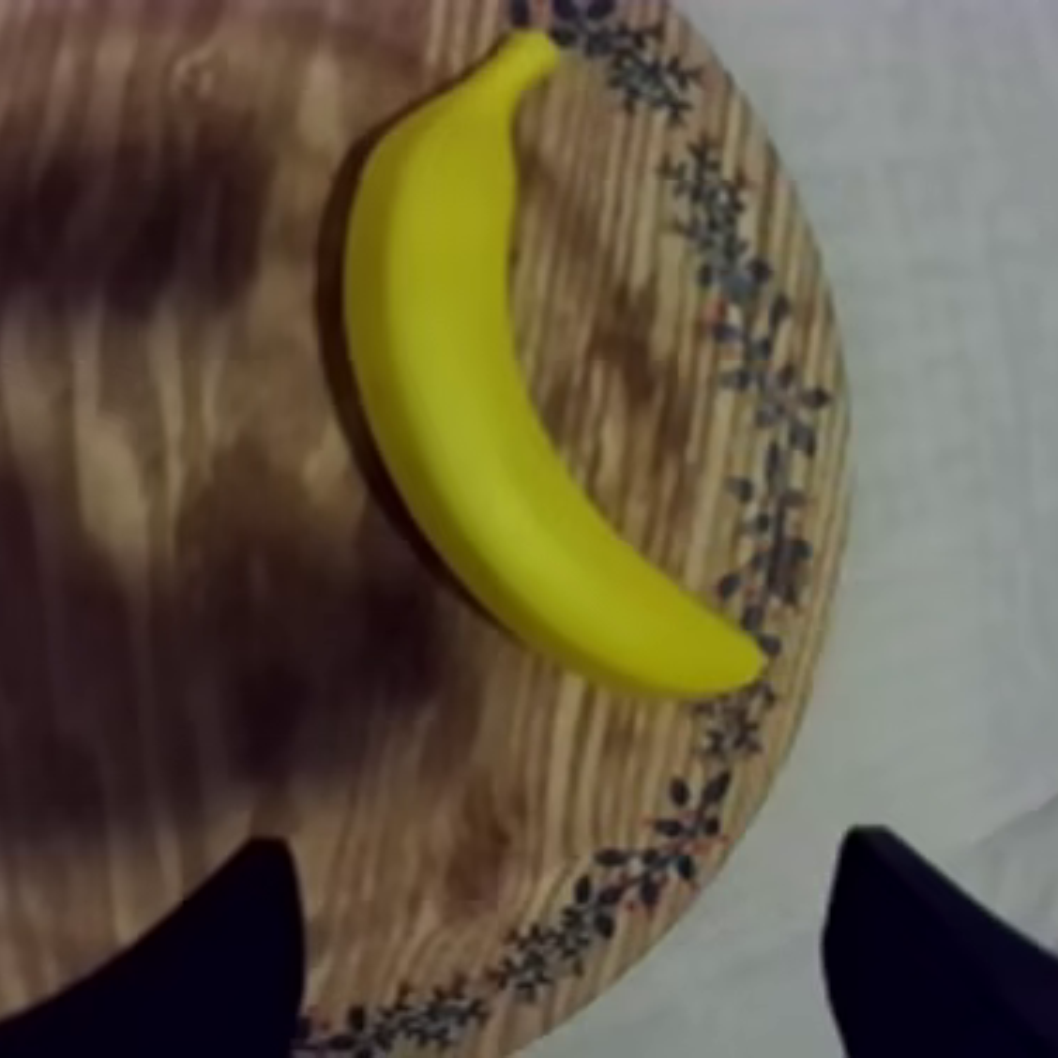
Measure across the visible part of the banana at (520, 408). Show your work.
True size ~ 13.2 cm
Edges: (418, 108), (616, 688)
Size in pixels = sqrt((616 - 418)**2 + (688 - 108)**2) = 613 px
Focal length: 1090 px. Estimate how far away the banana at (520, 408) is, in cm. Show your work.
Depth = focal length * true size / size in pixels = 1090 * 13.2 / 613 = 23.5 cm
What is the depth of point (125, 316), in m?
0.220
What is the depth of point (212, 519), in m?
0.233
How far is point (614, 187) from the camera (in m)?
0.242
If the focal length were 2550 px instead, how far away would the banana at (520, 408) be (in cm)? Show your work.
Depth = focal length * true size / size in pixels = 2550 * 13.2 / 613 = 54.9 cm
